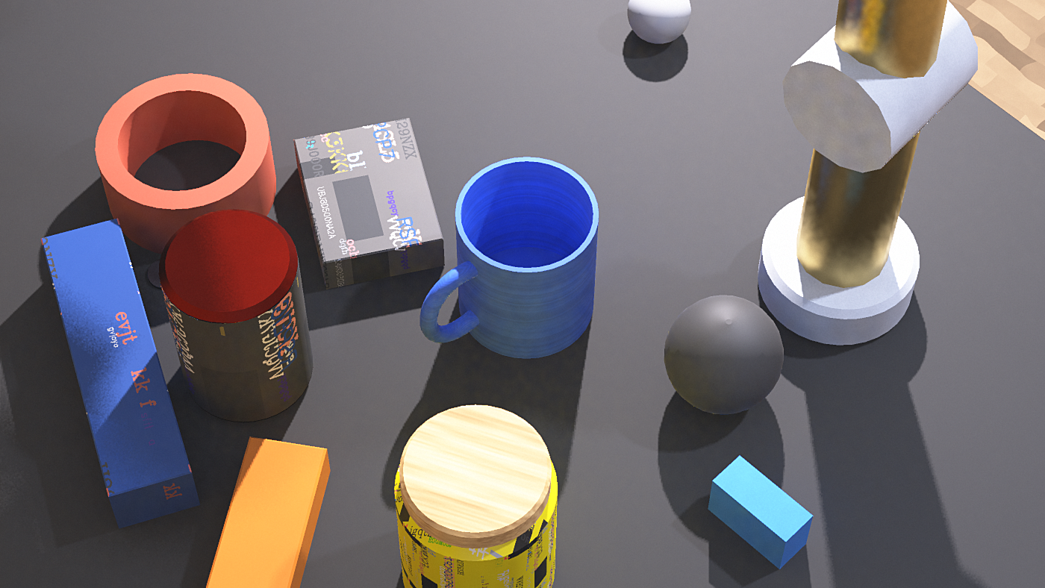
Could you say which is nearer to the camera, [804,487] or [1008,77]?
[804,487]

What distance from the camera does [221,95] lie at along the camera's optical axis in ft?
4.117

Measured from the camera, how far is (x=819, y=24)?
135.2 cm

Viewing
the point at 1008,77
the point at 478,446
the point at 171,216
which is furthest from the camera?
the point at 1008,77

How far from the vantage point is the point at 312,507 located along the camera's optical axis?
112.5cm

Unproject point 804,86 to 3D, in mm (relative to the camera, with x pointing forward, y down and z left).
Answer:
(1066, -106, -144)

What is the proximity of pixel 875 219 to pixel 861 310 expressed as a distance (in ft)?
0.218

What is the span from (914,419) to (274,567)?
370mm

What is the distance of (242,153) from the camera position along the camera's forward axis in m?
1.286

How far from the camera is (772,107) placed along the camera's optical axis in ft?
4.306

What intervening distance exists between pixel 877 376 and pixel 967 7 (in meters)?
1.465

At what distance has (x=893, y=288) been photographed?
1193mm

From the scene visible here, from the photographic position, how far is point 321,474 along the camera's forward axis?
113.7 centimetres

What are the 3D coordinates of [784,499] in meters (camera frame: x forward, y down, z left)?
(1.119, 0.110, -0.140)

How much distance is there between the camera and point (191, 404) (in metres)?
1.189

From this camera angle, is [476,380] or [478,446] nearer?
[478,446]

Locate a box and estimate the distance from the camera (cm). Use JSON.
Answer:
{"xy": [369, 203], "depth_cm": 123.5}

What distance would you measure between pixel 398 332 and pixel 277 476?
130 mm
